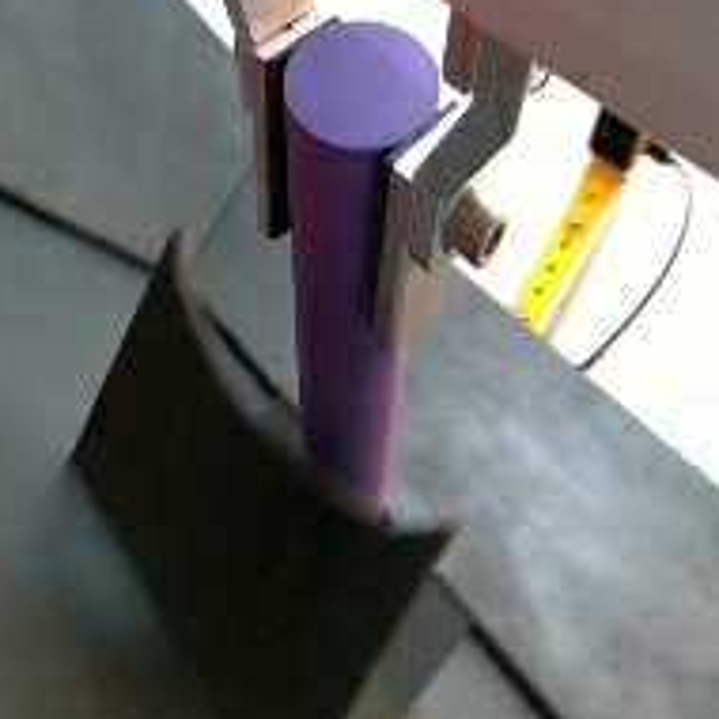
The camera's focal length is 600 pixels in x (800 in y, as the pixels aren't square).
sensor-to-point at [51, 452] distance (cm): 20.0
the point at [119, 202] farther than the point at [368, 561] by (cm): 28.2
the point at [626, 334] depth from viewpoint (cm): 57.0
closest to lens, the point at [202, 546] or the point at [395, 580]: point at [395, 580]
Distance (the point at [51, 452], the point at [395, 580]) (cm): 13.0
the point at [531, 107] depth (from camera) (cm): 62.1
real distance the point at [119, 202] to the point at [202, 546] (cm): 32.0
